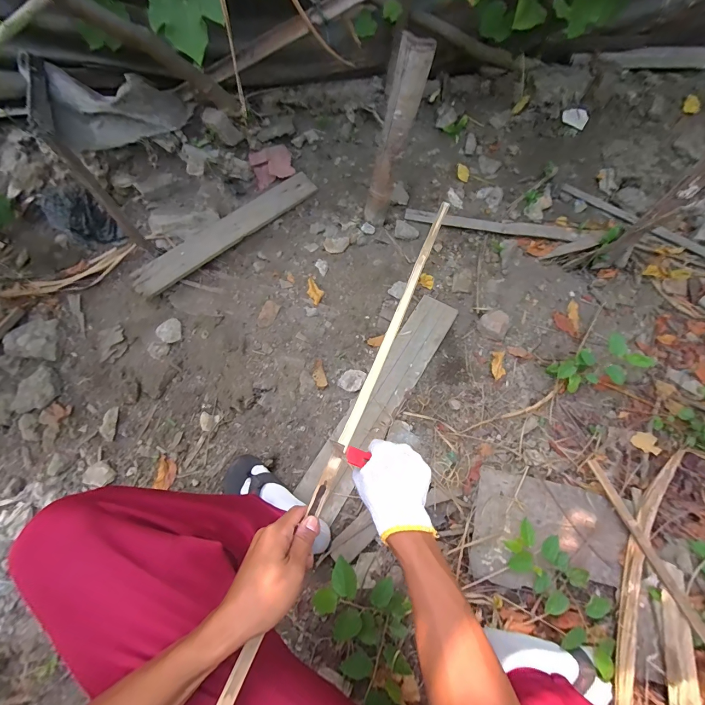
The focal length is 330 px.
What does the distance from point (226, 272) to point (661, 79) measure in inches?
55.32

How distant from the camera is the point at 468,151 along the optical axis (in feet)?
3.573

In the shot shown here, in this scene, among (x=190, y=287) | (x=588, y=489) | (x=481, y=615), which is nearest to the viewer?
(x=481, y=615)

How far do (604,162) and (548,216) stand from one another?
0.251 metres

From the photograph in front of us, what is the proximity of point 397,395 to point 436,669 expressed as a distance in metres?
0.549

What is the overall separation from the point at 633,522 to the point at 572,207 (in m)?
0.854

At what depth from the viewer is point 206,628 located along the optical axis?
1.002 ft

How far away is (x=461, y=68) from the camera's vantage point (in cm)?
104.6

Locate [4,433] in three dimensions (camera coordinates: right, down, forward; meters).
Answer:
(-0.874, 0.203, 0.830)

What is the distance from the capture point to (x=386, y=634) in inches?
23.57

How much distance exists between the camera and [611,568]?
2.078 ft

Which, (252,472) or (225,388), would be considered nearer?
(252,472)

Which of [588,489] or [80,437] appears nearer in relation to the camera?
[588,489]

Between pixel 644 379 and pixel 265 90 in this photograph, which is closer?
pixel 644 379

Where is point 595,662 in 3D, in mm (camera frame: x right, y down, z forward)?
(411, 526, 560)

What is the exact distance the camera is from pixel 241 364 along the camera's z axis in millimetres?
870

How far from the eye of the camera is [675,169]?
992 mm

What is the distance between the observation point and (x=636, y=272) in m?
0.933

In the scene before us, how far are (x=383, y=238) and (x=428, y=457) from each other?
2.095 feet

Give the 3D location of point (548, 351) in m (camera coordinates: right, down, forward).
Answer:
(0.512, -0.004, 0.865)

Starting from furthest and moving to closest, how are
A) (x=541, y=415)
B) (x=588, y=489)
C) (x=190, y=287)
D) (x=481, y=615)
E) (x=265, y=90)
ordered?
(x=265, y=90)
(x=190, y=287)
(x=541, y=415)
(x=588, y=489)
(x=481, y=615)

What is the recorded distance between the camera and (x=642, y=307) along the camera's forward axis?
0.902m

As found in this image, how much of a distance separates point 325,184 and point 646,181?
99.1 centimetres
